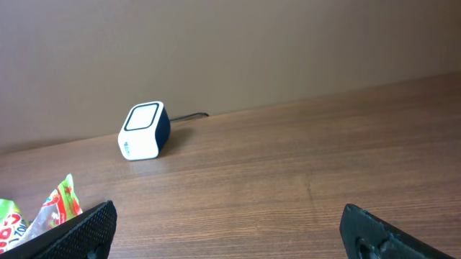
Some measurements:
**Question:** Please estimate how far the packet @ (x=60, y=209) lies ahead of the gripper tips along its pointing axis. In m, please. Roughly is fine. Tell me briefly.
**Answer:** Looks like 0.19 m.

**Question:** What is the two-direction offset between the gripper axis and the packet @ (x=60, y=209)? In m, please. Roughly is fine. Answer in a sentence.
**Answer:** Shift 0.25 m left and 0.18 m down.

